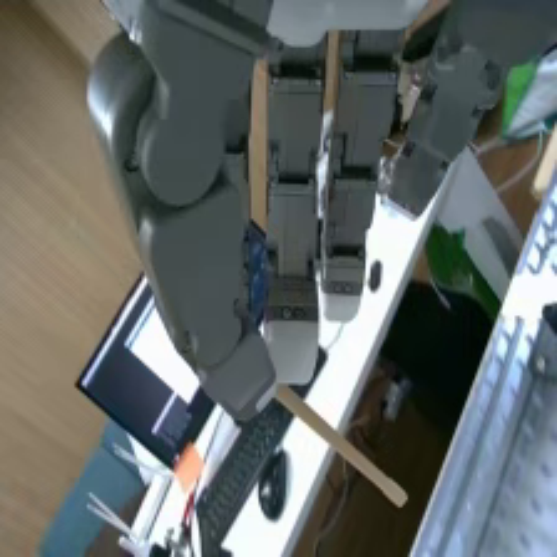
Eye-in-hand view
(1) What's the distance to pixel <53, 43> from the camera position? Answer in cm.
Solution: 224.5
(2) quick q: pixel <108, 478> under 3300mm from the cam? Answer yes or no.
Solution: yes
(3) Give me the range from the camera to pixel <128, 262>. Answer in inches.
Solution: 95.9
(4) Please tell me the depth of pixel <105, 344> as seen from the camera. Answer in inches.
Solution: 34.7
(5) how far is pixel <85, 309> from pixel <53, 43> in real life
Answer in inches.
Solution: 53.2
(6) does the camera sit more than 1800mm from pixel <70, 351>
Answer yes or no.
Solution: yes
